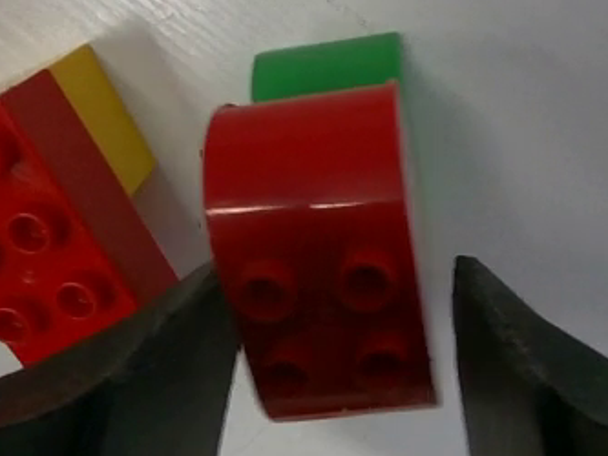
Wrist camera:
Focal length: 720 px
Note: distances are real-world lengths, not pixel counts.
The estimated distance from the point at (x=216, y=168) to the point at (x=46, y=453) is 6.5 cm.
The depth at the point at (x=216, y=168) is 12.2 cm.
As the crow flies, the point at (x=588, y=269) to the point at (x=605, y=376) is 9.6 cm.
